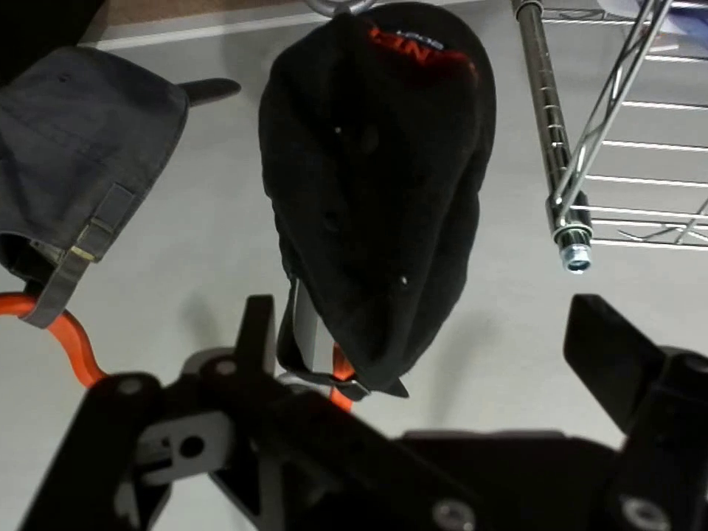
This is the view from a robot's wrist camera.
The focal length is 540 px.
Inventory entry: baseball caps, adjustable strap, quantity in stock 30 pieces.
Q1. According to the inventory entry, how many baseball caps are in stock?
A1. The entry lists 30 pieces in stock.

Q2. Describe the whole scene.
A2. Two dark caps hang in front of a pale surface, with bright orange hooks visible near their straps. A metal wire shelf is at the upper right, and the black jaws of a gripper fill the bottom of the view.

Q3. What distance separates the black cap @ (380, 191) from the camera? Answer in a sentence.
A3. Seen from the camera, the black cap @ (380, 191) lies at a depth of 26 centimeters.

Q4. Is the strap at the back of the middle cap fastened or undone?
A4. Fastened

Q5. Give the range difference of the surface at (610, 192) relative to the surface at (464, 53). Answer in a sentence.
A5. The depth gap between the surface at (464, 53) and the farther surface at (610, 192) is 48 centimeters.

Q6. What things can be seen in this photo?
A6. Two caps, orange hooks, a metal wire shelf and a black gripper are in view.

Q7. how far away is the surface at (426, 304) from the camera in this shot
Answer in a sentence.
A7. Relative to the camera, the surface at (426, 304) sits at a depth of 26 centimeters.

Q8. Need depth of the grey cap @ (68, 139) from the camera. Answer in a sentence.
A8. Looking through the camera, the grey cap @ (68, 139) is about 36 centimeters away.

